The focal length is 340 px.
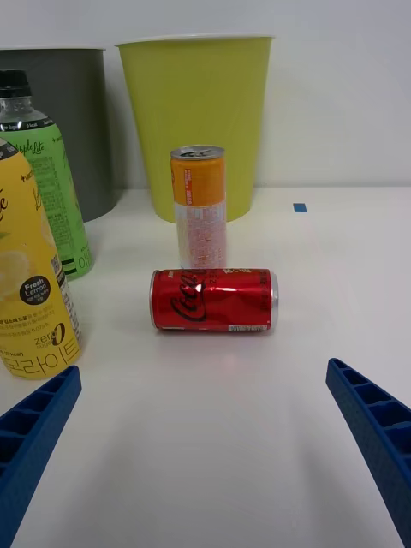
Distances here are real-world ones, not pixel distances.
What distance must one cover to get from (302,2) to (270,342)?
478 millimetres

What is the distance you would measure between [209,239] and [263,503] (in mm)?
224

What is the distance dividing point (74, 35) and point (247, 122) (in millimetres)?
308

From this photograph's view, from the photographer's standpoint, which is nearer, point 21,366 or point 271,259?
point 21,366

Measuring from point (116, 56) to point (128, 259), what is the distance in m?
0.335

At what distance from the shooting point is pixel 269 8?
0.468 metres

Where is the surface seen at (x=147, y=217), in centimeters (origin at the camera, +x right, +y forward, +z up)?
(-8.8, 52.3, 8.9)

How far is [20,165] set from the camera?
0.652 ft

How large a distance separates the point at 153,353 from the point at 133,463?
92 millimetres

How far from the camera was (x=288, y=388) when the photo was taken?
24.6cm

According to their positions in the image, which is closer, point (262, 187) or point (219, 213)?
point (219, 213)

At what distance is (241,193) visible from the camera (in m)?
0.489

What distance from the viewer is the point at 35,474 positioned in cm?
10.1

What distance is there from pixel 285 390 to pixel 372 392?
0.130 m

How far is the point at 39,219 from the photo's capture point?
0.714 ft

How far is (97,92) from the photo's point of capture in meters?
0.455

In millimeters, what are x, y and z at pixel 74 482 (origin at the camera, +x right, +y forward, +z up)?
(-77, 197, -123)

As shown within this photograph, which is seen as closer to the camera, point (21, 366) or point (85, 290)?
point (21, 366)

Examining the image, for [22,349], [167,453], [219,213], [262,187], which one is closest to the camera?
[167,453]

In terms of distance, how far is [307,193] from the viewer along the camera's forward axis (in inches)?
22.93

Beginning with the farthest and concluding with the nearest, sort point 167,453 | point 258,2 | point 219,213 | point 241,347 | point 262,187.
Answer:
point 262,187, point 258,2, point 219,213, point 241,347, point 167,453

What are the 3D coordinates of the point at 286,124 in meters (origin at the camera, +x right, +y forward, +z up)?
(0.137, 0.557, 0.250)

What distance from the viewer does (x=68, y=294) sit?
0.846 feet
